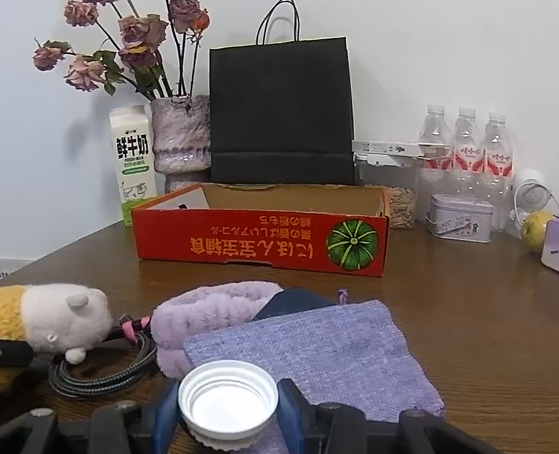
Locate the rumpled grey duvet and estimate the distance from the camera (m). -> not in frame
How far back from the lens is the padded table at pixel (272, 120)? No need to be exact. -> not in view
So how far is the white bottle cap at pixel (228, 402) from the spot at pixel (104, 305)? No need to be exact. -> roughly 0.16 m
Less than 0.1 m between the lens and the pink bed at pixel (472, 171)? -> not in this picture
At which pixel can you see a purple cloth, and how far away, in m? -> (310, 359), 0.21 m
